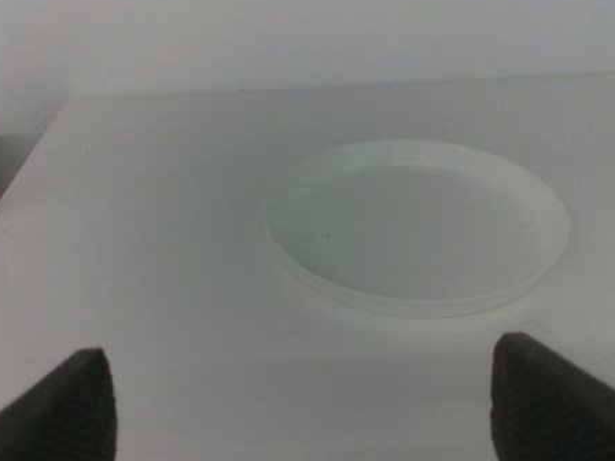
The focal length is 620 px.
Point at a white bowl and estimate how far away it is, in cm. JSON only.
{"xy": [418, 227], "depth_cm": 40.6}
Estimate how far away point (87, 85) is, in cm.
62.0
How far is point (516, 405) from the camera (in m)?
0.107
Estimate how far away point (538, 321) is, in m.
0.329
